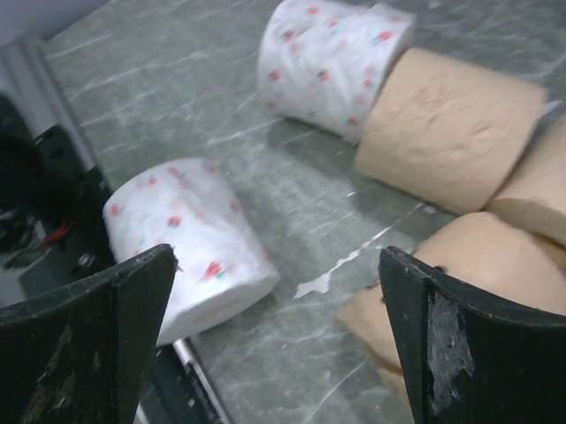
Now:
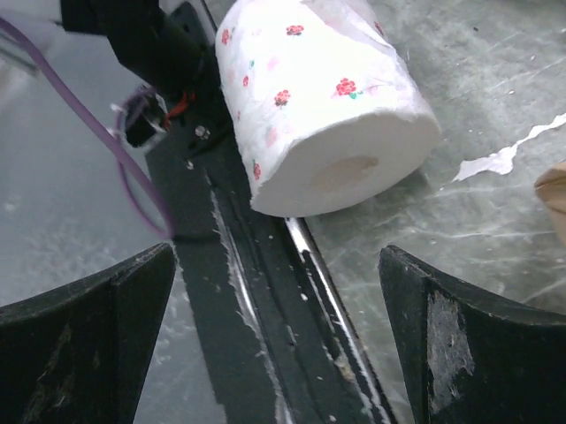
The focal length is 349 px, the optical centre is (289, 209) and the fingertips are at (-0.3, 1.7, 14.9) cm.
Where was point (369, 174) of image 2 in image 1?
[236, 304]
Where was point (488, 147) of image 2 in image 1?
[314, 273]
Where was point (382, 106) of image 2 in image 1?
[238, 280]
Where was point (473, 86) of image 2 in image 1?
[302, 228]
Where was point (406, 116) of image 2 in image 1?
[255, 282]
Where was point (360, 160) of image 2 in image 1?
[227, 304]
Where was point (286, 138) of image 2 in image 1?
[176, 305]
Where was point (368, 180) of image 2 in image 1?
[235, 309]
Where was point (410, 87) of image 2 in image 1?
[256, 260]
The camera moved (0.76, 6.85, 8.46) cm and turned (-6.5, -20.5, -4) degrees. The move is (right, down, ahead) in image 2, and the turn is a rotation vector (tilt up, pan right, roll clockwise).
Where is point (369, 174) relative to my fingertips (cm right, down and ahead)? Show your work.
Same point in image 1: (236, 304)
Lens distortion: small
Without the rotation = (236, 304) rotated by (6.5, 20.5, 4) degrees = (357, 263)
Shift in y = 263 - 174 = 89 px
Pixels from centre = 263 - 209 = 54 px
Depth = (focal length × move down - pixels from centre × move ahead) / shift = (349 × 6.85 - 54 × 8.46) / 89 = (2390.65 - 456.84) / 89 = 1933.81 / 89 = 21.7 cm
Right of the camera = (x - centre x) × depth / focal length = (369 - 289) × 21.7 / 349 = 5.0 cm
Down from the camera = (y - centre y) × depth / focal length = (174 - 209) × 21.7 / 349 = -2.2 cm
Offset = (right, down, depth) - fingertips = (5.0, -2.2, 21.7) - (-0.3, 1.7, 14.9) = (5.3, -3.9, 6.8) cm
Between the fingers? no
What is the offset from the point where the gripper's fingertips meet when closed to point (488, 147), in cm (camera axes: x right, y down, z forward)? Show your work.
Same point in image 1: (314, 273)
Lens distortion: small
Without the rotation = (314, 273) rotated by (6.5, 20.5, 4) degrees = (444, 243)
Shift in y = 243 - 147 = 96 px
Pixels from centre = 243 - 209 = 34 px
Depth = (focal length × move down - pixels from centre × move ahead) / shift = (349 × 6.85 - 34 × 8.46) / 96 = (2390.65 - 287.64) / 96 = 2103.01 / 96 = 21.9 cm
Right of the camera ≈ 12.6 cm
Down from the camera ≈ -4.0 cm
Offset = (right, down, depth) - fingertips = (12.6, -4.0, 21.9) - (-0.3, 1.7, 14.9) = (12.9, -5.7, 7.0) cm
Between the fingers? no
